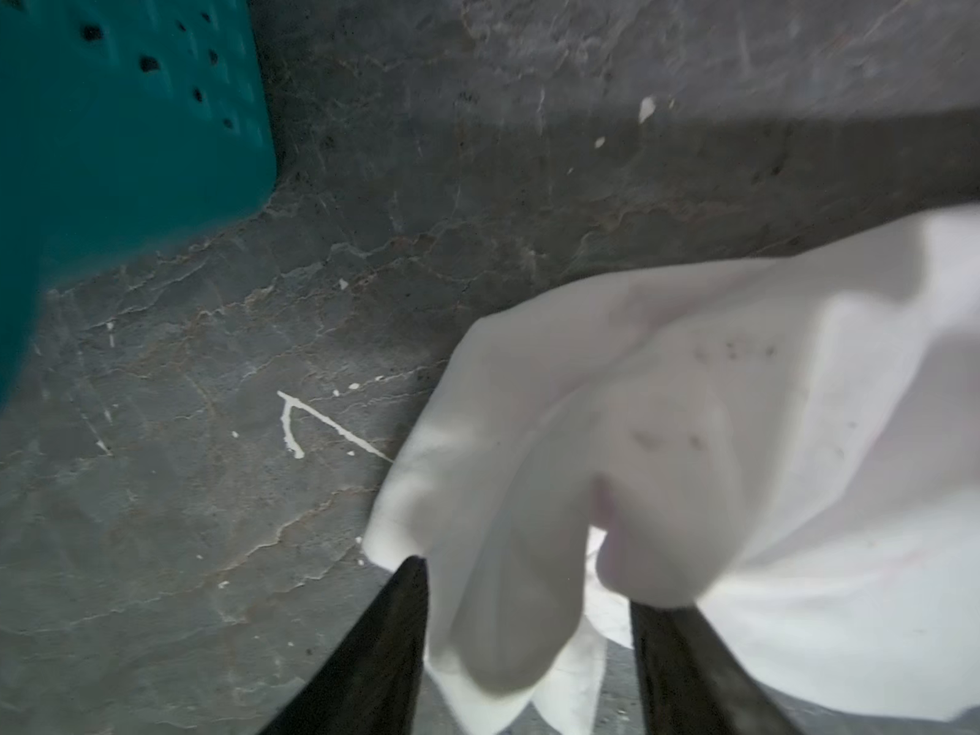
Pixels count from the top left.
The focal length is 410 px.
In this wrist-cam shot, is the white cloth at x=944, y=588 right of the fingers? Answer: yes
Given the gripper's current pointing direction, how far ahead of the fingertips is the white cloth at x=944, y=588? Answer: About 11 mm along the axis.
